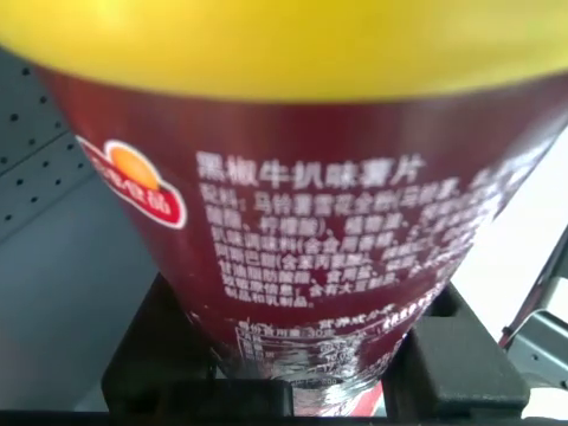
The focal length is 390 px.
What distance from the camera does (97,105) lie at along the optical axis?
0.110 feet

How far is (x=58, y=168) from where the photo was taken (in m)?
0.315

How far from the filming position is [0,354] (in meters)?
0.251

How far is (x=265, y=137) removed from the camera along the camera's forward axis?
1.24 inches

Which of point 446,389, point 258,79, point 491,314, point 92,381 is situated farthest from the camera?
point 491,314

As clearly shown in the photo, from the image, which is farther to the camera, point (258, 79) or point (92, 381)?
point (92, 381)

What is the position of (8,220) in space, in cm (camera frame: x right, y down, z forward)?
(-22.2, 0.6, 29.9)

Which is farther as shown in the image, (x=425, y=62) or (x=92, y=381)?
(x=92, y=381)

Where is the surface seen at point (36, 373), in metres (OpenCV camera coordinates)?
(-0.164, 0.106, 0.244)

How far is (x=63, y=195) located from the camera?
0.331 metres

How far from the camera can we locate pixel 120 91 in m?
0.031

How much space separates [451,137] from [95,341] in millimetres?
284

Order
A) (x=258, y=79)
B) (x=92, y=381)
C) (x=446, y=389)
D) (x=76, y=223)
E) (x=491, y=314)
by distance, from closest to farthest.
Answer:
(x=258, y=79)
(x=446, y=389)
(x=92, y=381)
(x=76, y=223)
(x=491, y=314)

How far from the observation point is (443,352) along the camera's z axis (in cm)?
7.4

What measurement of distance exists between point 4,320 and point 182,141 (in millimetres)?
313

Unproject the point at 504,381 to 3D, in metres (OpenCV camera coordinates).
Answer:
(0.038, 0.029, 0.069)

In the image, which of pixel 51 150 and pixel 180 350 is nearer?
pixel 180 350

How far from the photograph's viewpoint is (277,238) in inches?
1.58

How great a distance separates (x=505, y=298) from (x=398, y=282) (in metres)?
0.444

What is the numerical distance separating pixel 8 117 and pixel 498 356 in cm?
31.7

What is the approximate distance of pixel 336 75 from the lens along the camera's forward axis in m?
0.030
